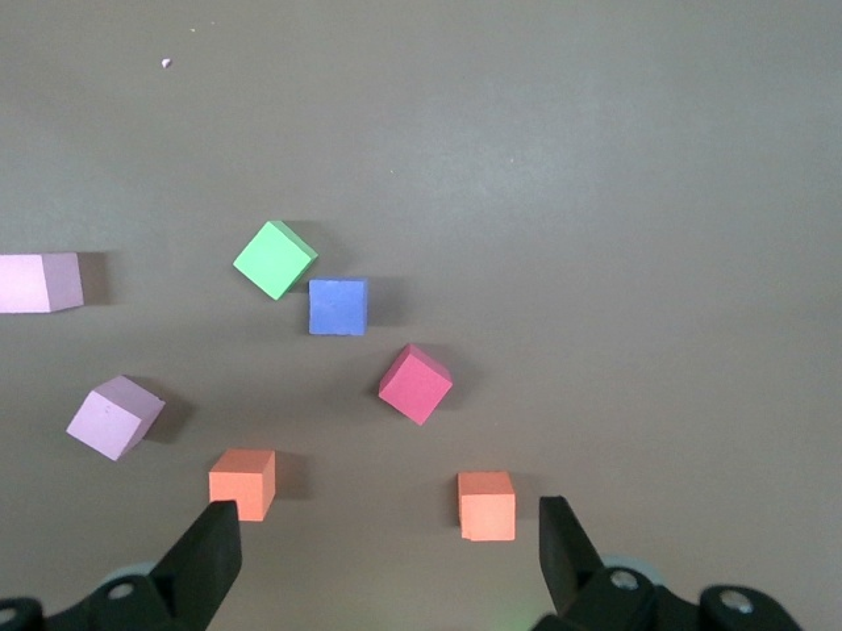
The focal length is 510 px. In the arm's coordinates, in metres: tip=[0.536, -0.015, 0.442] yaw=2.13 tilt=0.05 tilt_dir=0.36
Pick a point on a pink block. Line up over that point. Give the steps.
Pink block: pixel (416, 381)
Spot straight below the gripper: (414, 306)
Gap right in the picture ≈ 0.001 m
Gap up in the picture ≈ -0.074 m
Picture right, in the arm's axes = (cos(yaw), sin(yaw)) = (cos(2.13), sin(2.13)) = (-0.531, 0.848)
Picture up, in the arm's axes = (-sin(yaw), cos(yaw)) = (-0.848, -0.531)
Move = gap right × picture right + gap up × picture up = 0.001 × (-0.531, 0.848) + (-0.074) × (-0.848, -0.531) = (0.062, 0.040) m
New position = tip + move = (0.536, -0.015) + (0.062, 0.040) = (0.598, 0.025) m
Distance to move = √(0.062² + 0.040²) = 0.074 m
Lined up before moving (within 0.02 m)? 0.074 ≥ 0.02, so no
